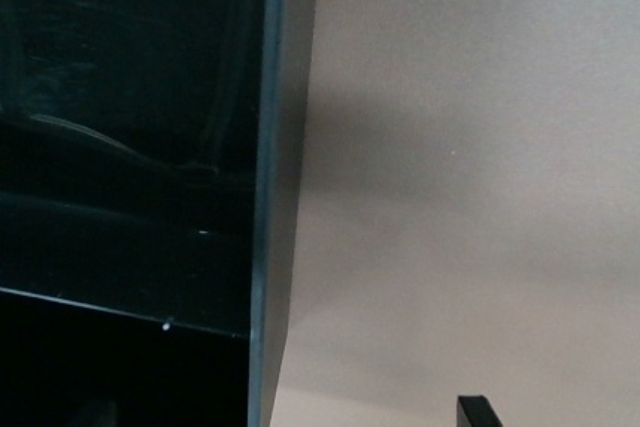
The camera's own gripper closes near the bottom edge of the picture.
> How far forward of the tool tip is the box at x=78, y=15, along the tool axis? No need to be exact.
Around 7 centimeters
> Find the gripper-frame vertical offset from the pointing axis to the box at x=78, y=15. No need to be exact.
Up by 12 centimeters
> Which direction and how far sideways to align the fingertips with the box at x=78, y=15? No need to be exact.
Left by 8 centimeters
